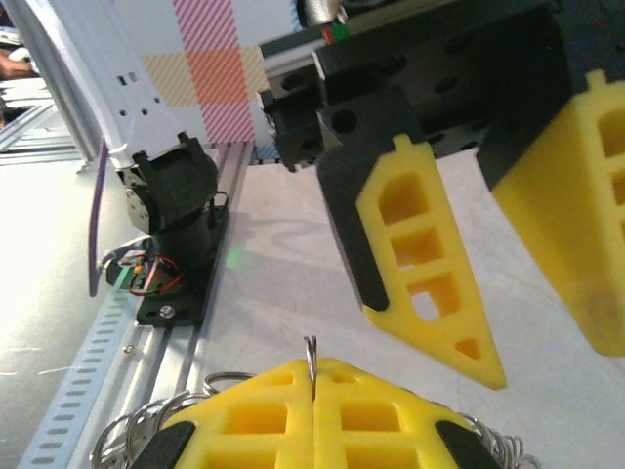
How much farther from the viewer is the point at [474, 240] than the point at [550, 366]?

129 mm

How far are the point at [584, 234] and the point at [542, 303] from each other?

335 mm

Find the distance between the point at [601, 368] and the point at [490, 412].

108 mm

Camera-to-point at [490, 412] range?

299 mm

